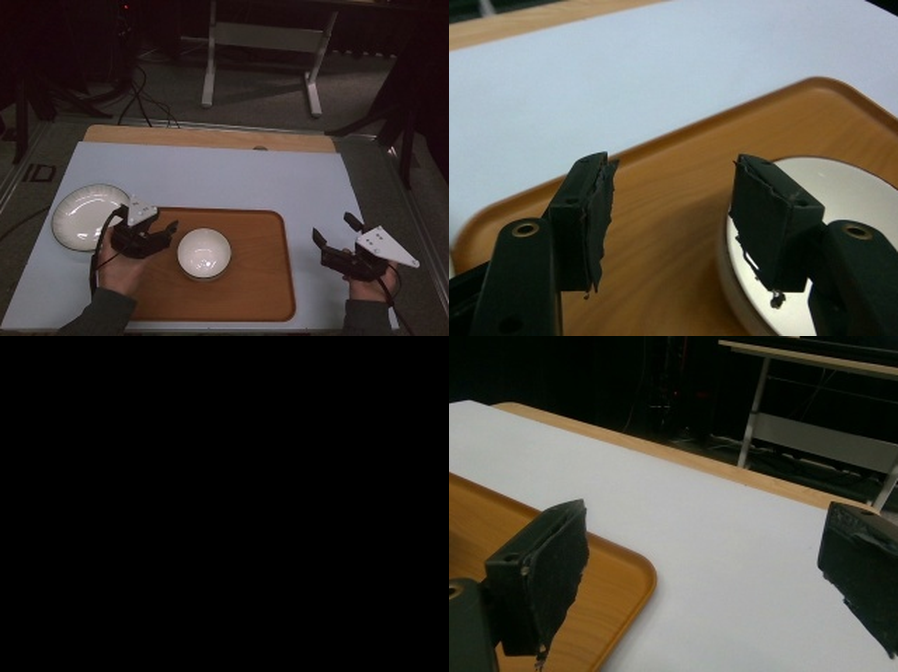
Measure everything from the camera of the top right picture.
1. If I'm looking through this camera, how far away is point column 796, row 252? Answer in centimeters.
7.9
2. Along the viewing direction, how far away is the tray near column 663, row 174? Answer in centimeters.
24.4
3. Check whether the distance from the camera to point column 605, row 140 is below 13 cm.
No
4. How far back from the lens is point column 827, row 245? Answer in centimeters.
7.2
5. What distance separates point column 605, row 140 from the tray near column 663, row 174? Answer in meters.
0.061
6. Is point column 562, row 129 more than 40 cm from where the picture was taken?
No
